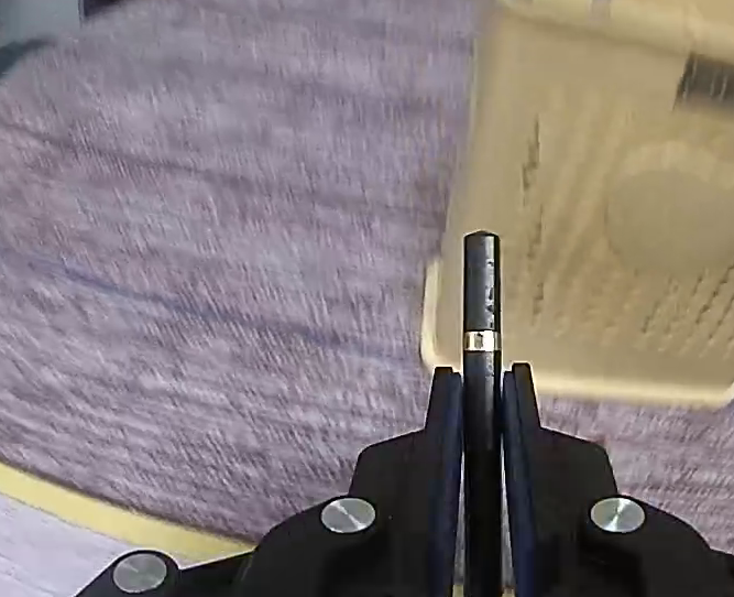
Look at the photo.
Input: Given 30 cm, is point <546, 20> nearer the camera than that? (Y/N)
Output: Y
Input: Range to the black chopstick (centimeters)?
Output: 12.7 cm
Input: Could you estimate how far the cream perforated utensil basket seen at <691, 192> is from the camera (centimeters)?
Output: 16.5 cm
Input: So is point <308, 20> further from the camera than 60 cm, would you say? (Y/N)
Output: N
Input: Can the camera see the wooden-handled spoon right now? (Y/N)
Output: N
